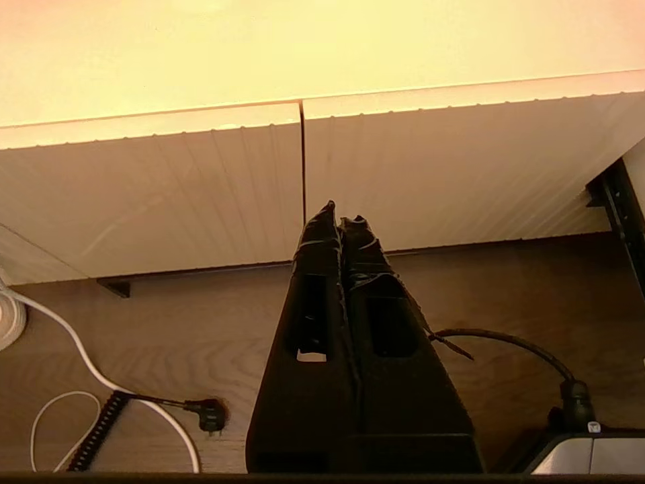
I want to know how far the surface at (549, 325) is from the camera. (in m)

0.726 m.

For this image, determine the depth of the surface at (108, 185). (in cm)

37.7 cm.

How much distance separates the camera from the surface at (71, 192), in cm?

38.1 cm.

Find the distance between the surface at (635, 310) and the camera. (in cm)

73.8 cm.

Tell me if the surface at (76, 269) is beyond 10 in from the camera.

Yep.

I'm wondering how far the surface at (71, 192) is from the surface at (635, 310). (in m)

0.833 m.

